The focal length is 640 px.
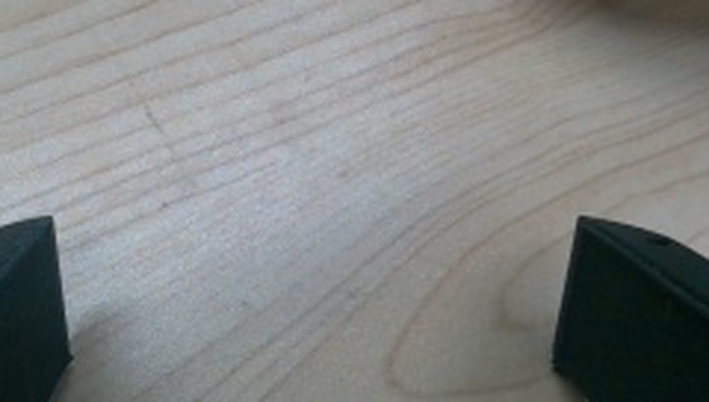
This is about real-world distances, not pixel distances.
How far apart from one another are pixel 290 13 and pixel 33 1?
5.4cm

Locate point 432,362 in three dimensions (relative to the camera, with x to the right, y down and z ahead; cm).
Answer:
(1.2, 2.5, 10.1)

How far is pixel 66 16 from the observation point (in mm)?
128

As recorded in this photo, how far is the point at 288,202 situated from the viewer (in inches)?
4.43

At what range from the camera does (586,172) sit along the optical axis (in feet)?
0.405

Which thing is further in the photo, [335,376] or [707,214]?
[707,214]

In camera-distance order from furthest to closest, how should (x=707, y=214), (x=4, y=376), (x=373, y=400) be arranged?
(x=707, y=214) → (x=373, y=400) → (x=4, y=376)

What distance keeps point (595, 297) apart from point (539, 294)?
0.081 ft

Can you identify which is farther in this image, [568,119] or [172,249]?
[568,119]

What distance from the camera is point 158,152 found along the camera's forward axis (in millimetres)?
114

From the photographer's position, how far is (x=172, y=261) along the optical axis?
104 millimetres

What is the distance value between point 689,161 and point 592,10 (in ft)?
0.128

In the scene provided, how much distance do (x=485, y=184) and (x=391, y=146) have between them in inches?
0.72

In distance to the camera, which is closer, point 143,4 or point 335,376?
point 335,376

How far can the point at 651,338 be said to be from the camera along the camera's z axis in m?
0.076

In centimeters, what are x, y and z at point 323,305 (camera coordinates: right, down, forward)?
(-0.5, 1.7, 10.4)

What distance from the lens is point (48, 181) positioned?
108mm

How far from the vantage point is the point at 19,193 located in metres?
0.107

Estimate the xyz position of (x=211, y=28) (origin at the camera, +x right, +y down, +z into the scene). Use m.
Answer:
(-0.030, -0.035, 0.131)

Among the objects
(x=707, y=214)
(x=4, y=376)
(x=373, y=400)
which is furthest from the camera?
(x=707, y=214)

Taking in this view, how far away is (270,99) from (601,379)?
74 mm

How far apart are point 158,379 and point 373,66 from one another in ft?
0.241

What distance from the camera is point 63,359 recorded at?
9.1 cm
